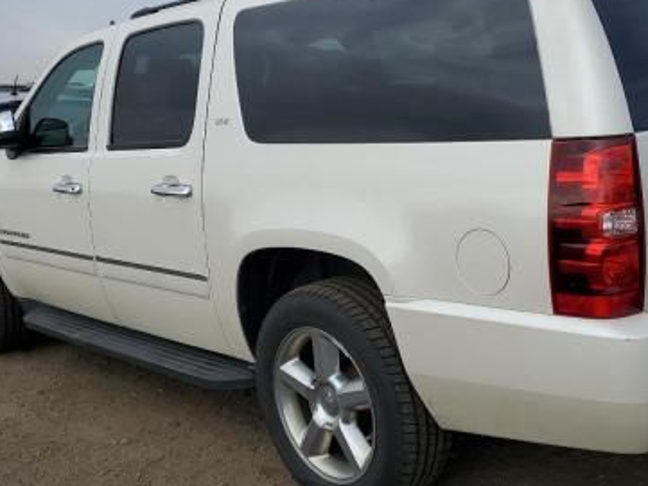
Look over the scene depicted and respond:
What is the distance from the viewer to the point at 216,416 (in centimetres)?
430

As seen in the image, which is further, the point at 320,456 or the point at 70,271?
the point at 70,271

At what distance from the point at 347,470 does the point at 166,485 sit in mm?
875

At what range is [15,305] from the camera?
540 cm

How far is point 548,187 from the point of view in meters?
2.32

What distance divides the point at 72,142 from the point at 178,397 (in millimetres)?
1413

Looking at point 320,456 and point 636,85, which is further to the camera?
point 320,456

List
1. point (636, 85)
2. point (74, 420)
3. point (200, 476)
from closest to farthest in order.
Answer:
point (636, 85) → point (200, 476) → point (74, 420)

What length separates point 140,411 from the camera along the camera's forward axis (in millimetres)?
4481

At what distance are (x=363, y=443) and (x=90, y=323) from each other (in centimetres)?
206

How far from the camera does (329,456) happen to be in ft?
10.8

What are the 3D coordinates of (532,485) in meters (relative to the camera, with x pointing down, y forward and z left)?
(0.95, 3.31, -0.81)

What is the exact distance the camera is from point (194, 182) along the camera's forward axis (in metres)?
3.51

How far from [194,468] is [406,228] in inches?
66.8

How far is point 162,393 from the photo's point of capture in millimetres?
4709

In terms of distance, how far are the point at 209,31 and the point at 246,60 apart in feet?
0.95

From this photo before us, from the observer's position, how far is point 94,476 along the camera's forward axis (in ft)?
12.5

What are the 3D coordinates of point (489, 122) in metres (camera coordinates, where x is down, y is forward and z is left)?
(-0.35, 2.48, -0.48)

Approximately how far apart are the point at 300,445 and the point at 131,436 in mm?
1203

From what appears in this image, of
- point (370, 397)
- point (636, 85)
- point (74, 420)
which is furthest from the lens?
point (74, 420)

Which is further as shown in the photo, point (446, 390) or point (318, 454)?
point (318, 454)

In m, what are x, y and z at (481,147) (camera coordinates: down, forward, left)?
(-0.28, 2.47, -0.46)

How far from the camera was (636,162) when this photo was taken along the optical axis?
7.43 ft
